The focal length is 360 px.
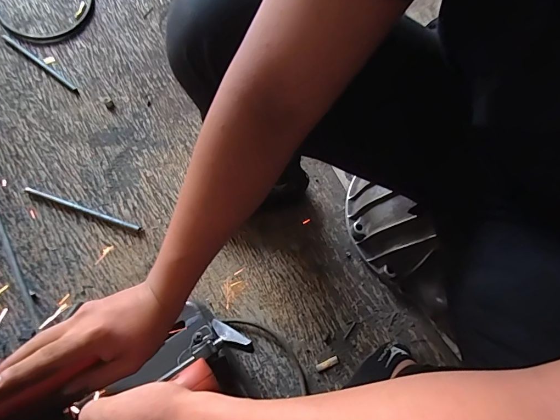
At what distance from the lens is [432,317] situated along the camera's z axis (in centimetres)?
68.8

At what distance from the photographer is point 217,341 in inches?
21.91

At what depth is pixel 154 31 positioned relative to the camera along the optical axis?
864 mm

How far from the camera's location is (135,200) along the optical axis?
0.73 meters

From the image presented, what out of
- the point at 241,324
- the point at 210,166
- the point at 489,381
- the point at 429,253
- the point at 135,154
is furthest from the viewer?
the point at 135,154

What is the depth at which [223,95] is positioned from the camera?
0.27 metres

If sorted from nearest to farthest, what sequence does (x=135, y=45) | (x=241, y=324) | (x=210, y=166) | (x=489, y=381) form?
(x=489, y=381)
(x=210, y=166)
(x=241, y=324)
(x=135, y=45)

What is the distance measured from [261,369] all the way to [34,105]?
29.19 inches

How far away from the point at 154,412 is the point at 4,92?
2.827 ft

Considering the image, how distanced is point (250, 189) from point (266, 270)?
414mm

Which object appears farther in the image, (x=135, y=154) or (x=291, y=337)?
(x=135, y=154)

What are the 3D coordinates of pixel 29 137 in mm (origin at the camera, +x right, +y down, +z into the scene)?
(-543, -157, 755)

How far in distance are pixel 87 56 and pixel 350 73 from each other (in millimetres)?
804

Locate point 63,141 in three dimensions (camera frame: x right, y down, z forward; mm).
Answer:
(-470, -149, 759)

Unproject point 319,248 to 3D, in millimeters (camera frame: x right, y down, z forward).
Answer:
(79, 77, 718)

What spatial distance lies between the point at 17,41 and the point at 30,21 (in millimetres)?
69

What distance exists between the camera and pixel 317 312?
0.68 m

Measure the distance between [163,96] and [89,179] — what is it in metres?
0.25

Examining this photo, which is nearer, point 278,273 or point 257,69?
point 257,69

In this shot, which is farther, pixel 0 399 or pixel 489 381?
pixel 0 399

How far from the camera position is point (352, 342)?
2.182 feet

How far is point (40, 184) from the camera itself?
724 mm

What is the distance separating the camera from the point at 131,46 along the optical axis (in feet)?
2.77
